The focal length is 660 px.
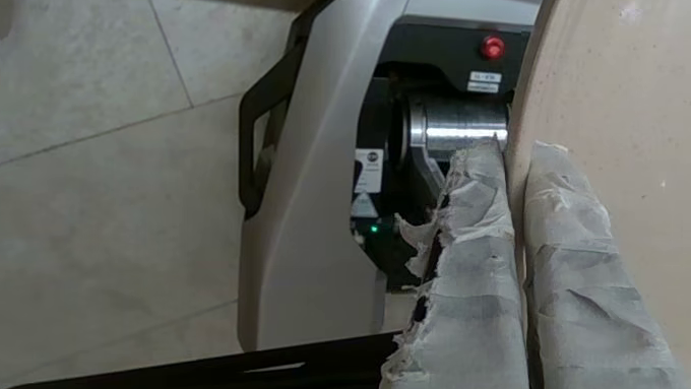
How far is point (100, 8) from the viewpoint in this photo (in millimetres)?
955

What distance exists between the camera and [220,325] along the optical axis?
116.5 cm

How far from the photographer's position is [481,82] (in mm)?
811

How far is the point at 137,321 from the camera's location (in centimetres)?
113.9

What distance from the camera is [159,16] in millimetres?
969

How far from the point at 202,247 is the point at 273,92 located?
0.388m

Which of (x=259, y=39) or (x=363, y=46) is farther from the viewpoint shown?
(x=259, y=39)

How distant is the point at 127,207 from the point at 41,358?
29.7 centimetres

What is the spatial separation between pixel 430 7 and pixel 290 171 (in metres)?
0.258

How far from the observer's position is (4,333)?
111.5 cm

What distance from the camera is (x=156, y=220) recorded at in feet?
3.543

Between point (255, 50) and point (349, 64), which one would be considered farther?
point (255, 50)

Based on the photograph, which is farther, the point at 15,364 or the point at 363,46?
the point at 15,364

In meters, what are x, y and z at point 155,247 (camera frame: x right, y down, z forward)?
(-0.291, 0.084, 1.095)

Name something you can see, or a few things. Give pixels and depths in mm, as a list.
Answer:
- red button (493, 46): 797 mm

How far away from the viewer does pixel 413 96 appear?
0.853 m

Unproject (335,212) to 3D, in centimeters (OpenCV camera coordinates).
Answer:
(-1.0, 2.3, 83.8)

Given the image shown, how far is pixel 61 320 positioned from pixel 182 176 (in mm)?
306
